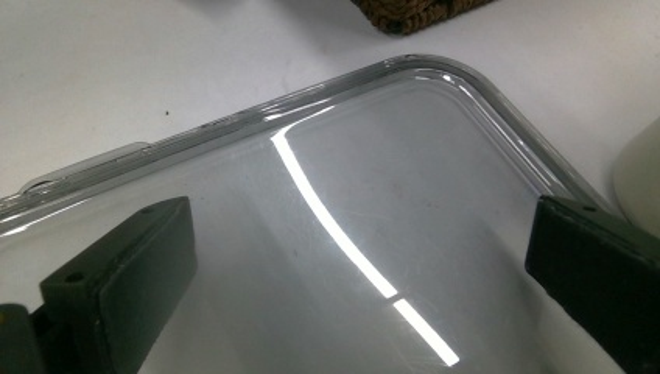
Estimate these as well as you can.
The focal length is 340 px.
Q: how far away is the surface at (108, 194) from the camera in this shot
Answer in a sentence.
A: The depth of the surface at (108, 194) is 11.4 centimetres.
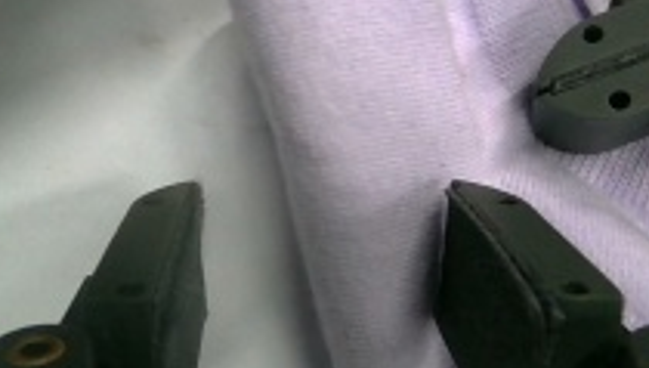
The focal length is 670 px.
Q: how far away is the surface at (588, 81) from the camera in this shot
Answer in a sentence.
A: The depth of the surface at (588, 81) is 10.3 centimetres.
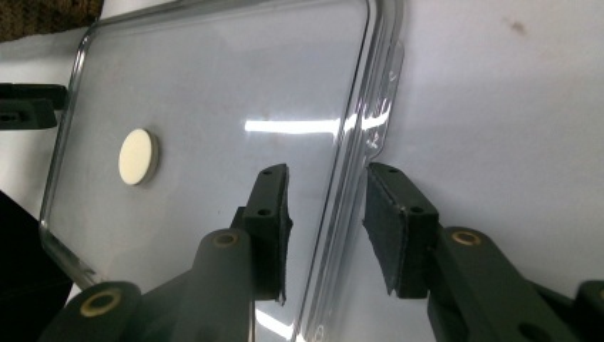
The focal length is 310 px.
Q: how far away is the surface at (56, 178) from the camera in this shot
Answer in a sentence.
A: The depth of the surface at (56, 178) is 28.0 centimetres.
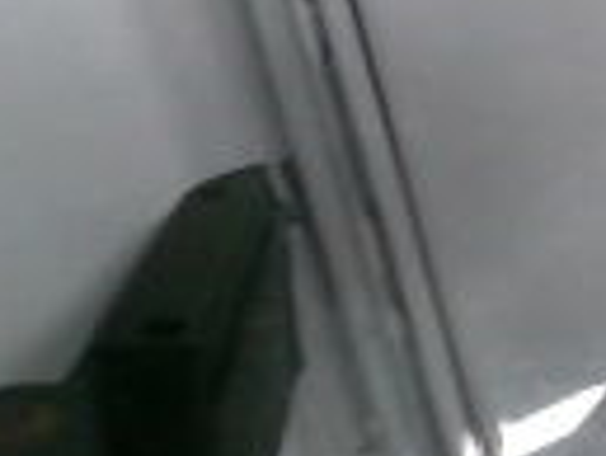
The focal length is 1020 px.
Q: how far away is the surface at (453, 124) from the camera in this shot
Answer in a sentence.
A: The depth of the surface at (453, 124) is 11.4 centimetres.
